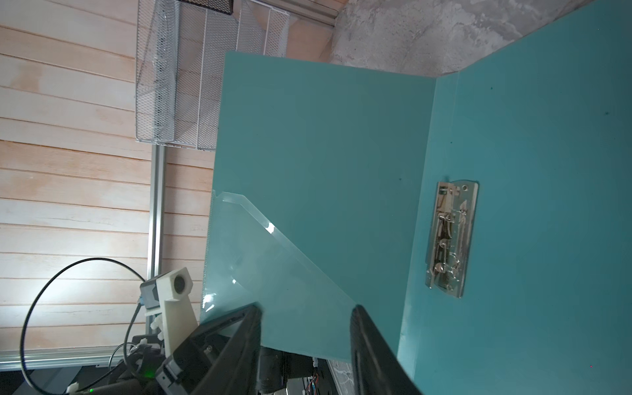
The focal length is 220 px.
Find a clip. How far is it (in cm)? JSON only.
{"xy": [451, 239], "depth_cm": 20.7}
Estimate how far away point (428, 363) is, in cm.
22.0
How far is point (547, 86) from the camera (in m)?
0.153
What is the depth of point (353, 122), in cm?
23.1
